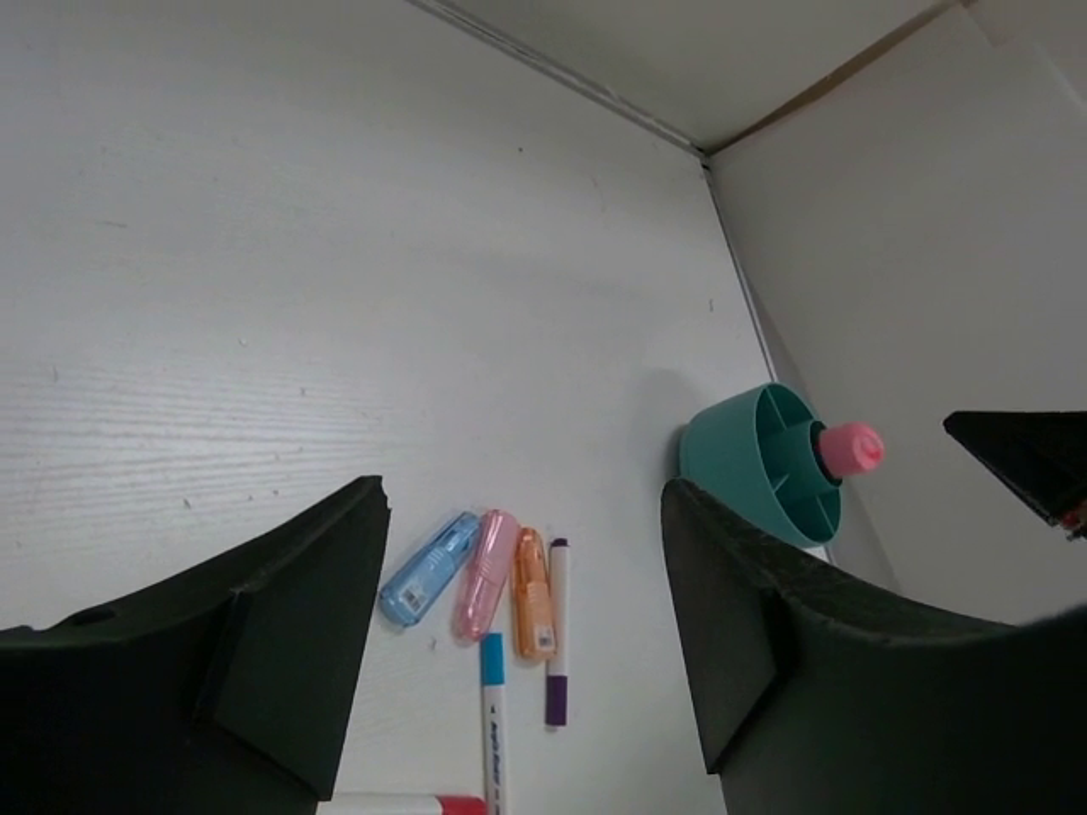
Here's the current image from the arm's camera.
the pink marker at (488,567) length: 8 cm
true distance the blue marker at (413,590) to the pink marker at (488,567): 6 cm
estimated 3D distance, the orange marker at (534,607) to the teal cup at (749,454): 22 cm
